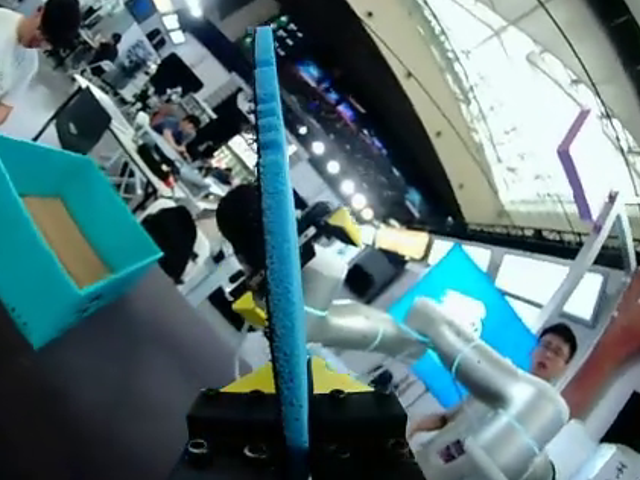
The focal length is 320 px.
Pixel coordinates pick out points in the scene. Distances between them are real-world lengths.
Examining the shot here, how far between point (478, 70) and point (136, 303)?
5445 mm

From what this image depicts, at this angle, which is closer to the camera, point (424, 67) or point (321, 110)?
point (424, 67)

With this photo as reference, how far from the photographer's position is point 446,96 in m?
4.90

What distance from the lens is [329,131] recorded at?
5937 mm

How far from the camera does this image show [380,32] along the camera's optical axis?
14.353 ft

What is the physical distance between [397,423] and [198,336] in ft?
2.93

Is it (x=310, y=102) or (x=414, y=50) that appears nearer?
(x=414, y=50)

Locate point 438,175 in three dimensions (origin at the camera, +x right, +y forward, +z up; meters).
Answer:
(2.406, 6.108, 1.288)

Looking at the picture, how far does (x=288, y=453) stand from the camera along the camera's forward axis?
67mm

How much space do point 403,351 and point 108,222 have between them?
72.8cm

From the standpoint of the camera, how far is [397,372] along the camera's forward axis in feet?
12.62

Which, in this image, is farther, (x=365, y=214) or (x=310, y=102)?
(x=365, y=214)

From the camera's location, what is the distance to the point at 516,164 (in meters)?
4.56

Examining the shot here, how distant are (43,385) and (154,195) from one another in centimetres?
185.3

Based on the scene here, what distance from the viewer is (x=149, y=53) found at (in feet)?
15.53

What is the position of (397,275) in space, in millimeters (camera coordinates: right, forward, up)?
(1470, 5952, -675)

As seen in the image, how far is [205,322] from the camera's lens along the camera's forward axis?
0.97 metres

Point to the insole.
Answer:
(278,245)
